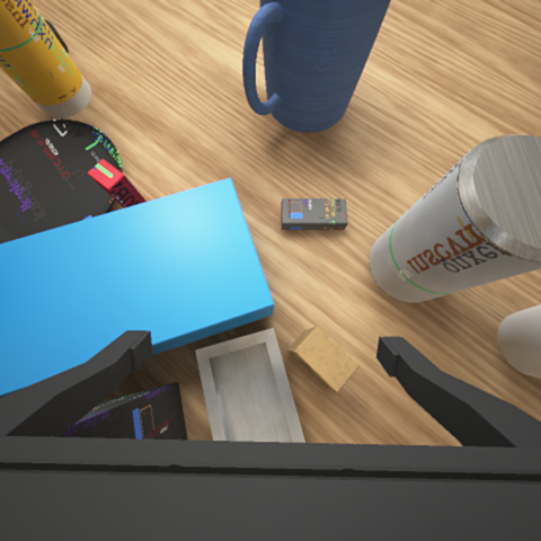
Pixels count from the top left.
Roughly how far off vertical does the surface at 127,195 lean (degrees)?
0

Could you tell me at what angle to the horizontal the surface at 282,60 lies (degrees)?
87

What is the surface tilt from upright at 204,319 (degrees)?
89

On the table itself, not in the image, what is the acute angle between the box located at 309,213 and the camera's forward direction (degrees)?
88

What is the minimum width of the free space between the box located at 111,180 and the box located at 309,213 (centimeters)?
11.8

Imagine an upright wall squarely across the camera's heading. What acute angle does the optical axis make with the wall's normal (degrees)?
75

